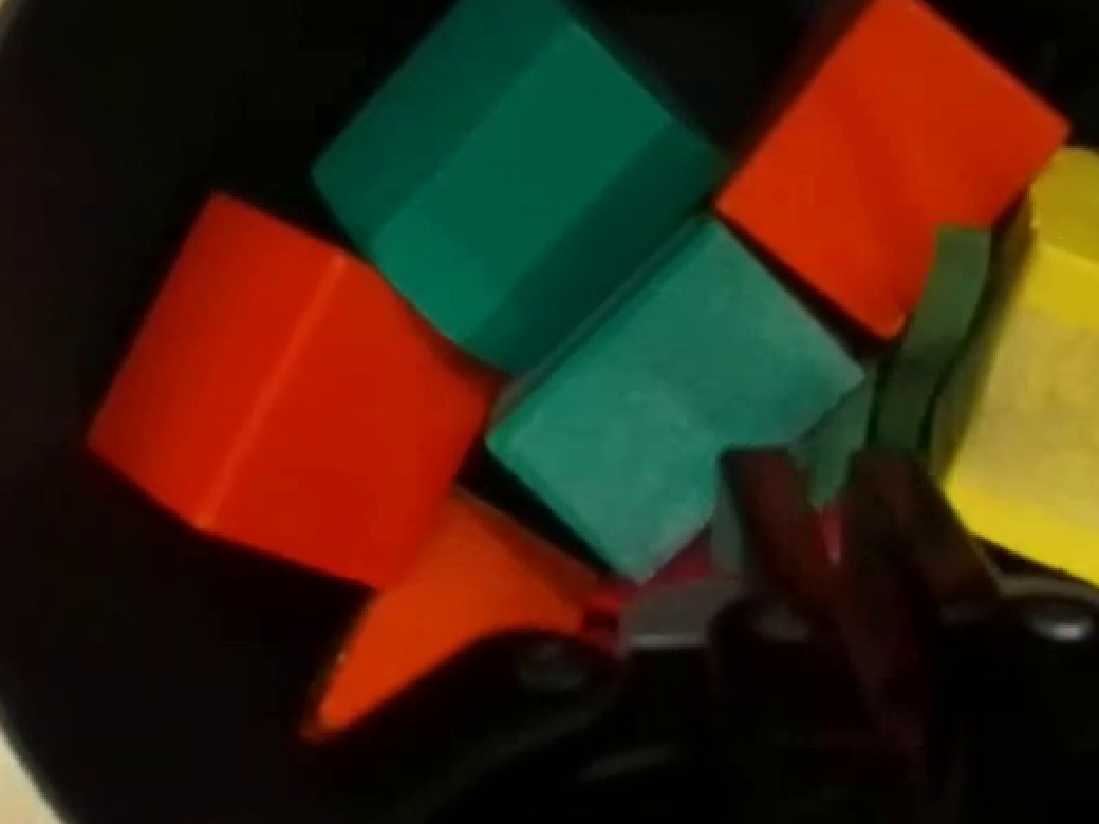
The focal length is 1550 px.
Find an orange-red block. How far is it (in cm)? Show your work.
Pixel: (290, 421)
Edges: (142, 325), (452, 480)
Size in pixels = √((452 - 142)² + (480 - 325)²) = 347 px
Physical size ≈ 4.3 cm
Distance from the camera = focal length · physical size / size in pixels = 1550 · 4.3 / 347 = 19.2 cm
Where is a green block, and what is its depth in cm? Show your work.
Pixel: (514, 172)
Edges: (397, 286), (624, 59)
Size in pixels = √((624 - 397)² + (286 - 59)²) = 321 px
Physical size ≈ 3.7 cm
Distance from the camera = focal length · physical size / size in pixels = 1550 · 3.7 / 321 = 17.9 cm
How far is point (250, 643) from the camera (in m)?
0.21
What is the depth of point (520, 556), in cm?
20.5
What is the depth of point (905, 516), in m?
0.16
